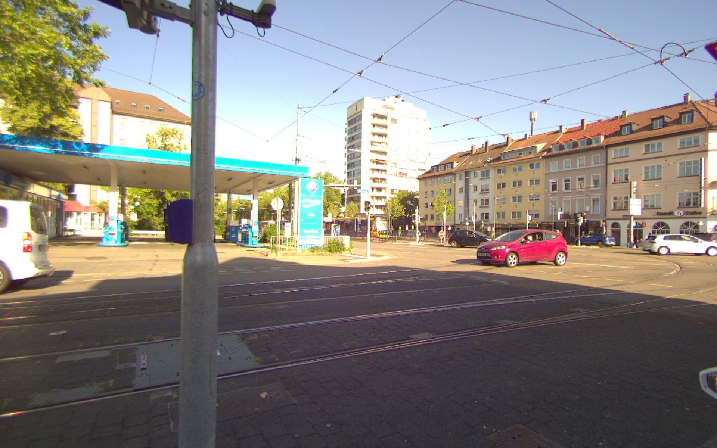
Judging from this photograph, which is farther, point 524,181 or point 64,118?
point 524,181

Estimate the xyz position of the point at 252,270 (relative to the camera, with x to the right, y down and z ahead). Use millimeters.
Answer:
(-3573, 1368, 12054)

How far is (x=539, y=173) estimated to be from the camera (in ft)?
210

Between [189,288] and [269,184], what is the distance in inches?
920

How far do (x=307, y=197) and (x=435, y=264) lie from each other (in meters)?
8.93

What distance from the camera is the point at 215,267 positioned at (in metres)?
13.2

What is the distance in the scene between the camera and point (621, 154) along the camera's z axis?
53.0 m

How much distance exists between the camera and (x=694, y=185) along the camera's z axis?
45.8 m

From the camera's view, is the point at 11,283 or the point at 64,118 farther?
the point at 64,118

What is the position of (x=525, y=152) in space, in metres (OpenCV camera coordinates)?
(29.67, -12.83, 66.38)

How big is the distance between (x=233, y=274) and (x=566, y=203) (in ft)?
204

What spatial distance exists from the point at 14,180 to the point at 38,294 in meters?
22.0

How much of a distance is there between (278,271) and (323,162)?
23.1 m

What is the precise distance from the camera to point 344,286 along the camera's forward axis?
326 inches

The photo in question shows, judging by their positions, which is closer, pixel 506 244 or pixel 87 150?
pixel 506 244

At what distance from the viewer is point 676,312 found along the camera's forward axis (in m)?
6.32

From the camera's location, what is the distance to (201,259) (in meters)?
14.9

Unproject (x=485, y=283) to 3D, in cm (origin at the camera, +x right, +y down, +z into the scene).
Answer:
(307, 135, 909)

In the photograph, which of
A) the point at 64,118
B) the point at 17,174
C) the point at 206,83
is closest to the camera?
the point at 206,83

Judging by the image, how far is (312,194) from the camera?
65.4 ft

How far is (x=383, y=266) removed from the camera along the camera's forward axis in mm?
13366

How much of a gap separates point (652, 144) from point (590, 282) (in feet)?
176

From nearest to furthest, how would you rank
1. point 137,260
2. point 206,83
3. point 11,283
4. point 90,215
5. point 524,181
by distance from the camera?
point 206,83, point 11,283, point 137,260, point 90,215, point 524,181
